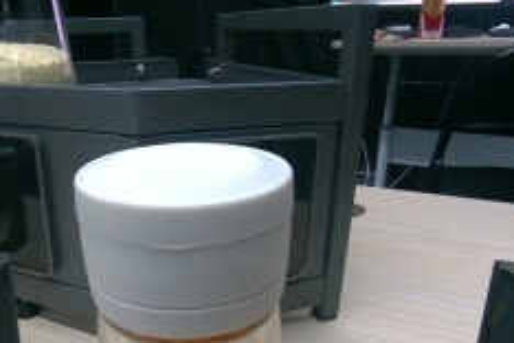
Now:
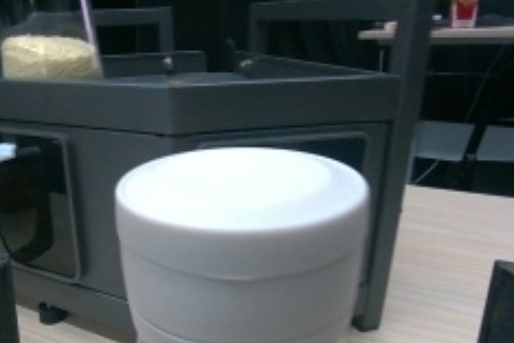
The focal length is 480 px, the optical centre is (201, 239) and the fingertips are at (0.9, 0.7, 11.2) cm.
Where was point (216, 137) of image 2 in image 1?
[178, 137]
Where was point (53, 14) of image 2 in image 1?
[27, 22]
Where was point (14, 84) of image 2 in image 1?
out of view
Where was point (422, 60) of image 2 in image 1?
[366, 67]
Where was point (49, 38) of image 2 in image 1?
[23, 45]
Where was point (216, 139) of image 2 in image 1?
[177, 139]
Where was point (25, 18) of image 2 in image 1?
out of view
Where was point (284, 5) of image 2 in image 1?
[250, 14]
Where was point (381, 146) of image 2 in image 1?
[332, 146]
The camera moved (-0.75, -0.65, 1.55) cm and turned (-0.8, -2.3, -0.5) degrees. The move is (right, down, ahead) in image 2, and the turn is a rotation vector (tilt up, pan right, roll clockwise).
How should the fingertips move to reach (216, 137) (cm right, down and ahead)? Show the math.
Same point in image 1: (178, 137)
Lens distortion: small
Corrected for the turn = (178, 137) rotated by (0.8, 2.3, 0.5) degrees = (198, 130)
Disparity in x = 198 - 216 = -18 px
Pixels from centre = 198 - 201 = -3 px
Depth = (focal length × move right - pixels from centre × move ahead) / disparity = (480 × (-0.75) - (-3) × 1.55) / (-18) = (-360 - (-4.65)) / (-18) = -355.35 / (-18) = 19.7 cm
Right of the camera = (x - centre x) × depth / focal length = (216 - 201) × 19.7 / 480 = 0.6 cm
Down from the camera = (y - centre y) × depth / focal length = (137 - 239) × 19.7 / 480 = -4.2 cm
Offset = (right, down, depth) - fingertips = (0.6, -4.2, 19.7) - (0.9, 0.7, 11.2) = (-0.3, -4.9, 8.5) cm
Between the fingers? no
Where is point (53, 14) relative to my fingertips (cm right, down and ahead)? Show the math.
Same point in image 1: (27, 22)
Lens distortion: small
Corrected for the turn = (27, 22) rotated by (0.8, 2.3, 0.5) degrees = (49, 15)
Disparity in x = 49 - 53 = -4 px, too small to triangulate
Depth ≈ 27.2 cm
Right of the camera ≈ -8.4 cm
Down from the camera ≈ -12.9 cm
Offset = (right, down, depth) - fingertips = (-8.4, -12.9, 27.2) - (0.9, 0.7, 11.2) = (-9.3, -13.6, 16.0) cm
Between the fingers? no
